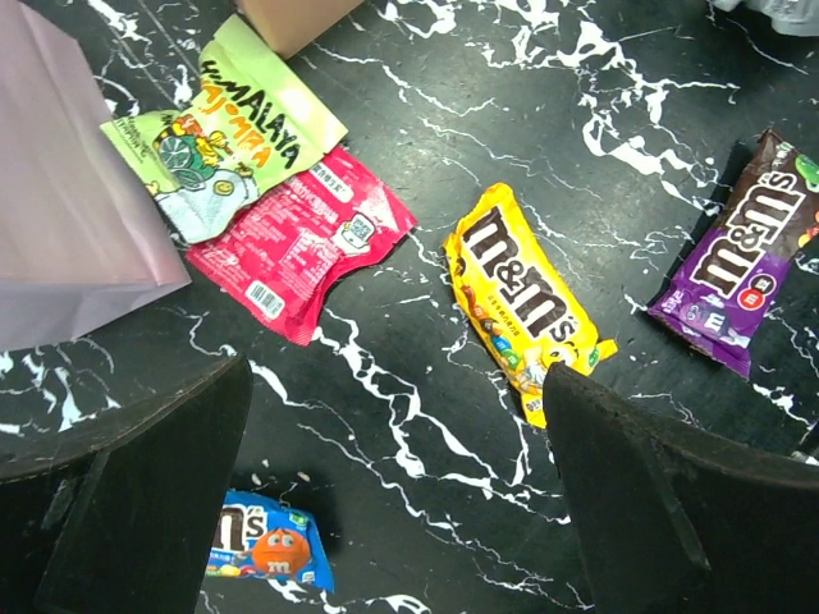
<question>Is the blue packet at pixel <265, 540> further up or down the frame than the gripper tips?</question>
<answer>down</answer>
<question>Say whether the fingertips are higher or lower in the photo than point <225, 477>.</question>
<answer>higher</answer>
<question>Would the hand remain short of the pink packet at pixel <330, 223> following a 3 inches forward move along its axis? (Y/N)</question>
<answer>Y</answer>
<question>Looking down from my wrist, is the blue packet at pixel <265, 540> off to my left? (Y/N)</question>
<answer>Y</answer>
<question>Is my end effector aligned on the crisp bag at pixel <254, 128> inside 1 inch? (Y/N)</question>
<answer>N</answer>
